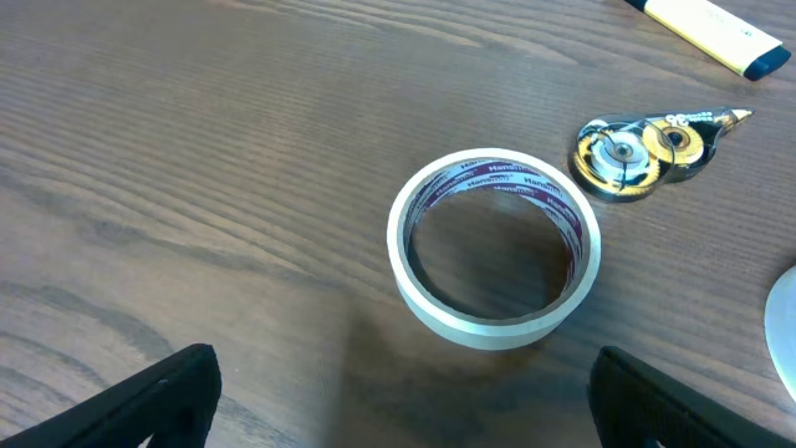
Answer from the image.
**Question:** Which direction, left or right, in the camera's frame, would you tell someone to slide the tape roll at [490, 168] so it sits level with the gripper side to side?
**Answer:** left

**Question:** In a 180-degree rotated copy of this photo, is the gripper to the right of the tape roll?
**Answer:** yes

